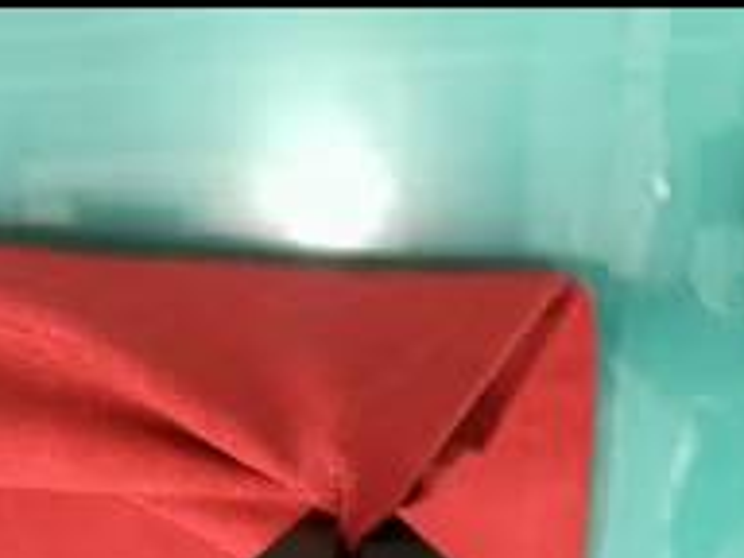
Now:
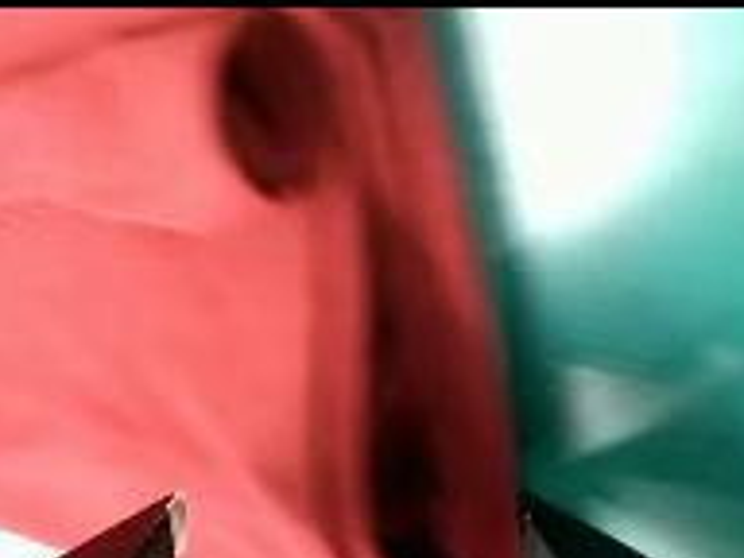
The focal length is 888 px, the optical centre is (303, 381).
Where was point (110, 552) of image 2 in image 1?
on the gripper
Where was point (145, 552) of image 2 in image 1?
on the gripper
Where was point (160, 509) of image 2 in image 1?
on the gripper
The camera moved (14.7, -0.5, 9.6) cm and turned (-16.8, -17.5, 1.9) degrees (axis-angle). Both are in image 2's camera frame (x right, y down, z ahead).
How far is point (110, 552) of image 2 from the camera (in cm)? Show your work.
Same point in image 1: it moves with the camera, so can't triangulate
Estimated depth ≈ 13.6 cm
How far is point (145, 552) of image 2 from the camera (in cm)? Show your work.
Same point in image 1: it moves with the camera, so can't triangulate
Estimated depth ≈ 14.0 cm
